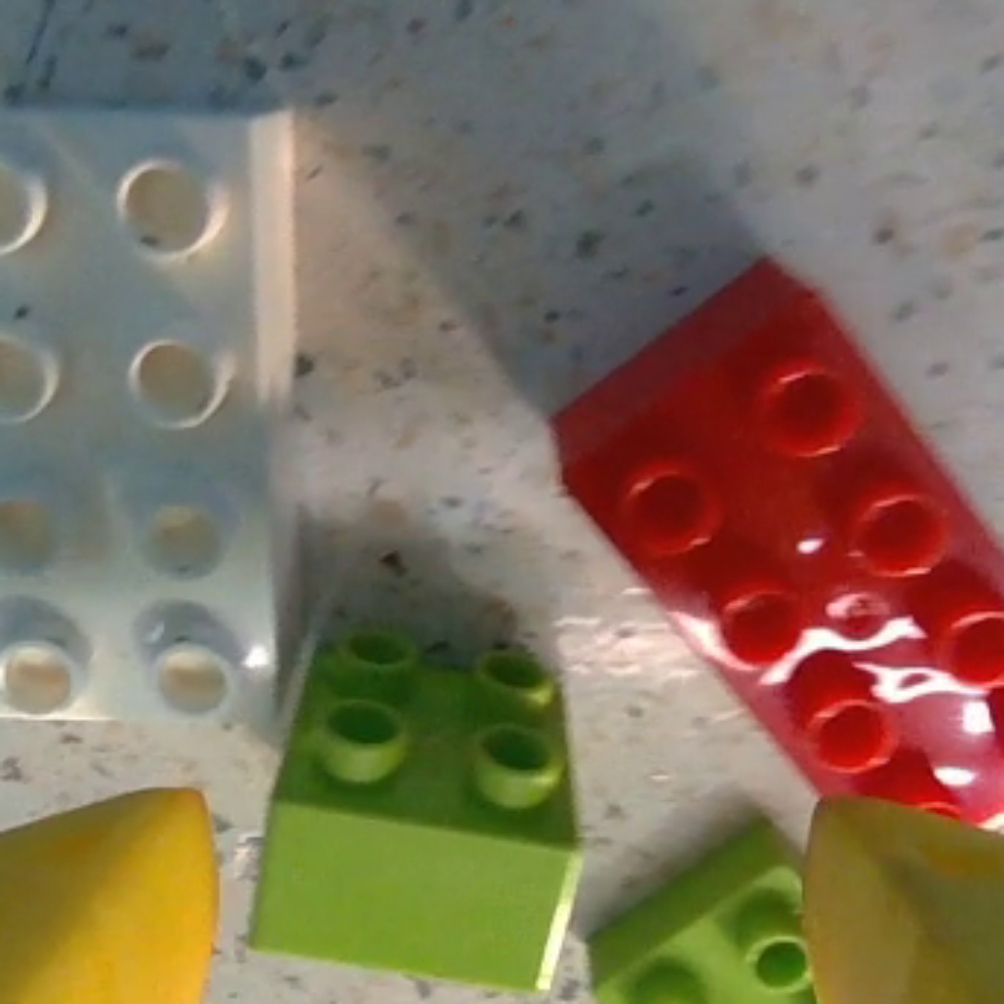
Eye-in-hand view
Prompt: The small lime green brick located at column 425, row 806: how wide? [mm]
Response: 30

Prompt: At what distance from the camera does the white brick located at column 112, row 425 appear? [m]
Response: 0.110

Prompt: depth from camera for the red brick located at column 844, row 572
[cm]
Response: 11.3

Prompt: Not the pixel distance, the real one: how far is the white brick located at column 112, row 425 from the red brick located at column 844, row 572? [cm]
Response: 7.3

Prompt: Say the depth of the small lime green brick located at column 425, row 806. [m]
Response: 0.113

